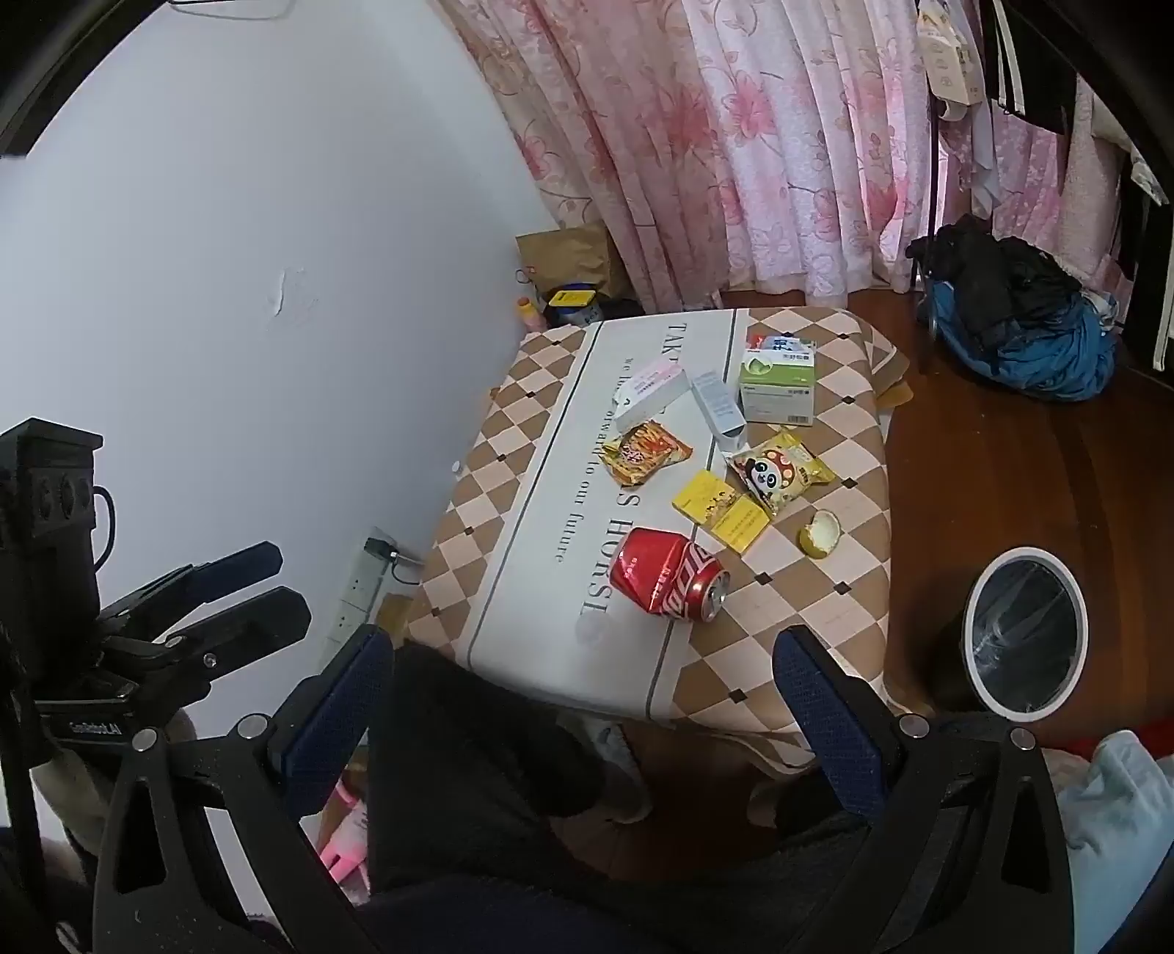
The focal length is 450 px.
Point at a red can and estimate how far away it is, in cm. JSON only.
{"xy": [662, 571], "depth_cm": 41.0}
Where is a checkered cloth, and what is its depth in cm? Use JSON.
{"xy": [723, 690], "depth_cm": 37.1}
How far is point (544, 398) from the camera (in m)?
0.661
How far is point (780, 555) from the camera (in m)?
0.414
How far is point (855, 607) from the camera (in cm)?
35.6
